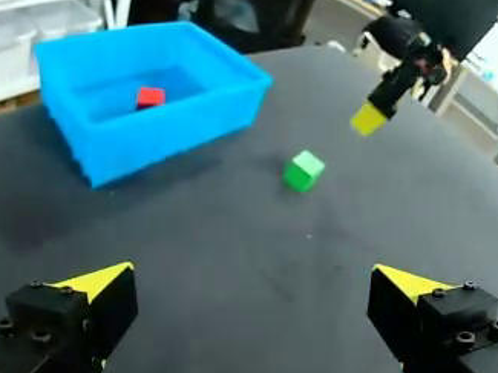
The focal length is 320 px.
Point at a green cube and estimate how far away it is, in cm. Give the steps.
Pixel: (304, 171)
Opposite edges: (290, 186), (315, 155)
Apparent size = √((315 − 290)² + (186 − 155)²) = 40 px
Real size ≈ 4.4 cm
Depth = focal length × real size ÷ apparent size = 320 × 4.4 ÷ 40 = 35.2 cm
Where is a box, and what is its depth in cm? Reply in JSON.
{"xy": [109, 145], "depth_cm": 24.7}
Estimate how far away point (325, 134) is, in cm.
46.4
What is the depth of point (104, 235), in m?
0.233
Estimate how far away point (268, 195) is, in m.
0.331
